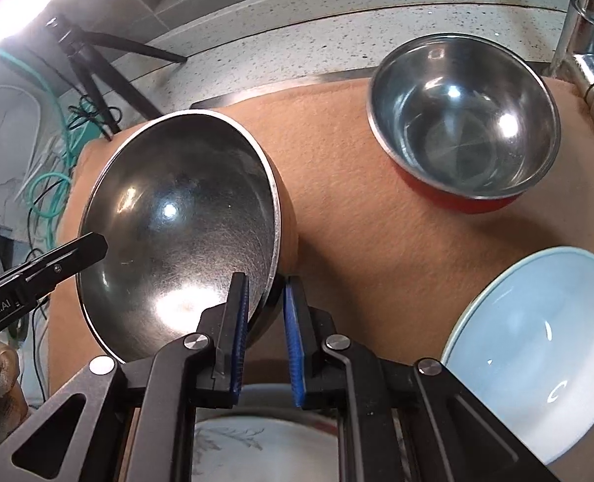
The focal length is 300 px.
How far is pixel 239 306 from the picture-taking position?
0.330 ft

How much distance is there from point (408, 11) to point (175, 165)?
0.295 meters

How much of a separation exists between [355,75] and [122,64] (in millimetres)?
366

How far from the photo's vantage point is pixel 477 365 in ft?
0.312

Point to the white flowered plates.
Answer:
(265, 475)

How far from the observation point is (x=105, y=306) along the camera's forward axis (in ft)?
0.497

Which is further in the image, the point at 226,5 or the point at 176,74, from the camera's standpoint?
the point at 176,74

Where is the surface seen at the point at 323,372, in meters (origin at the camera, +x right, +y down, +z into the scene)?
(0.008, 0.036, 0.077)

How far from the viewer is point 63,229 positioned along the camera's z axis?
297mm

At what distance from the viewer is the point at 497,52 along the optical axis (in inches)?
4.77

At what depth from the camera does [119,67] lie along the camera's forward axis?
0.359m

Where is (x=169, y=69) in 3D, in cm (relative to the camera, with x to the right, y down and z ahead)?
(-18.0, -24.7, 35.9)

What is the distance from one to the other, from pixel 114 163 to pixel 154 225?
0.157 ft

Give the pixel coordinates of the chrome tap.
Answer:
(591, 41)

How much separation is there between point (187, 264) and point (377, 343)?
120 mm

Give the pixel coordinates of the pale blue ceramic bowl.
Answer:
(541, 352)

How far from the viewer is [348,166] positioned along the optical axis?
192 millimetres

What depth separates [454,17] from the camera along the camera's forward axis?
0.224m

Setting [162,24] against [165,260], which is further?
[162,24]

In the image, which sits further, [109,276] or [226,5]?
[226,5]
